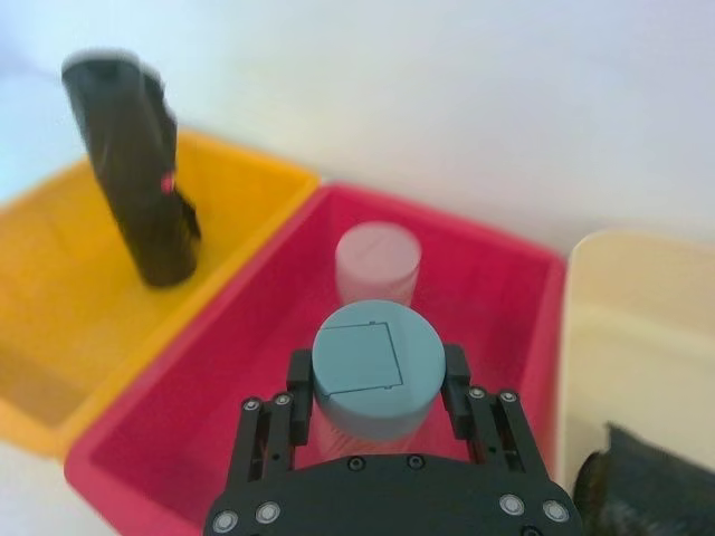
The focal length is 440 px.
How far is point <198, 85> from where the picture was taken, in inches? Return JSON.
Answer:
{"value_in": 17.6}
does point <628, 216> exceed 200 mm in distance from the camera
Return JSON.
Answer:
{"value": true}
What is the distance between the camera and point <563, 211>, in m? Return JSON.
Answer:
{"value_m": 0.356}
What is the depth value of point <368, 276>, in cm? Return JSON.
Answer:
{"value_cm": 24.6}
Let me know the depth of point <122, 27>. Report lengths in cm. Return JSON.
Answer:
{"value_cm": 44.3}
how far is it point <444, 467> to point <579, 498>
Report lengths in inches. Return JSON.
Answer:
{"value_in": 7.0}
